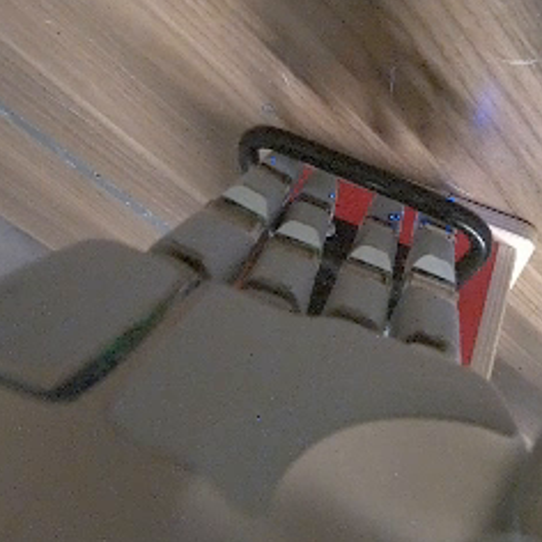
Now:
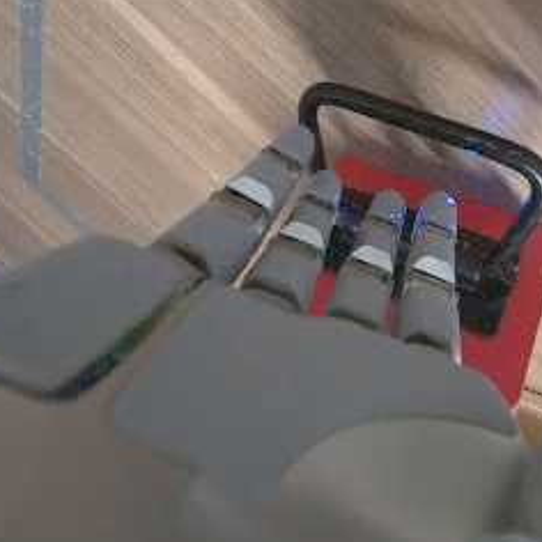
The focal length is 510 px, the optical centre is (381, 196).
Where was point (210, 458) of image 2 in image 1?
on the gripper
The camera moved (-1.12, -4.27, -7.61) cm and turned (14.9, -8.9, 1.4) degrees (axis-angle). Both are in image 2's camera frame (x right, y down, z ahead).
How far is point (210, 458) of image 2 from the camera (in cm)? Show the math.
Same point in image 1: it moves with the camera, so can't triangulate
Depth by eye ≈ 5.4 cm
